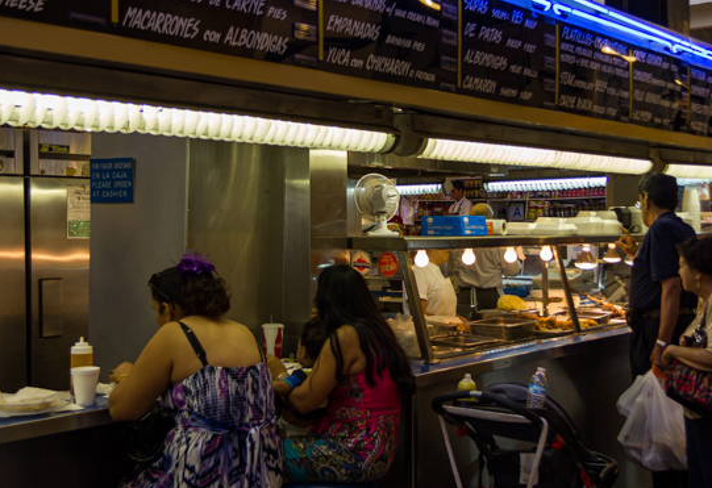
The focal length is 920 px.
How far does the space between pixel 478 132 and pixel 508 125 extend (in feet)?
1.37

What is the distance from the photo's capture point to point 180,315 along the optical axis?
367cm

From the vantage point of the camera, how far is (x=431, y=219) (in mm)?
5343

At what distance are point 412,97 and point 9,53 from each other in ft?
7.01

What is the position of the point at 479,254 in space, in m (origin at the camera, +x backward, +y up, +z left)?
(-6.22, -0.07, -0.84)

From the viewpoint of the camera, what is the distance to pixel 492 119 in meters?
5.45

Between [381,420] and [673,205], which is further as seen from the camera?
[673,205]

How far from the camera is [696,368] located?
14.1 ft

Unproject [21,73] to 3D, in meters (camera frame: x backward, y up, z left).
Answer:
(-3.27, 0.61, 1.18)

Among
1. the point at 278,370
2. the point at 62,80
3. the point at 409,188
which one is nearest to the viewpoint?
the point at 62,80

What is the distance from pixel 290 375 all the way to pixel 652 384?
2.15 metres

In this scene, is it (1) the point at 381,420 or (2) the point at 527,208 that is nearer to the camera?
(1) the point at 381,420

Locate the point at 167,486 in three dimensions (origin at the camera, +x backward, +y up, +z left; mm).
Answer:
(-3420, -877, 681)

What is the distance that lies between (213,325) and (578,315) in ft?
10.4

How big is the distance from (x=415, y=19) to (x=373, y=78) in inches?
19.3

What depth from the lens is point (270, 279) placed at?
17.0 ft

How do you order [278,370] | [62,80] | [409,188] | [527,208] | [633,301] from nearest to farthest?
[62,80]
[278,370]
[633,301]
[409,188]
[527,208]

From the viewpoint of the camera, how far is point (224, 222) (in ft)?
16.0

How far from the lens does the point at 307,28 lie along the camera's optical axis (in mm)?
4098

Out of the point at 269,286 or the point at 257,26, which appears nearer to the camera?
the point at 257,26

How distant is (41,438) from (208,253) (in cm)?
141

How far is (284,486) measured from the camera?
3.87 meters

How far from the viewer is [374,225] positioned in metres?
5.40
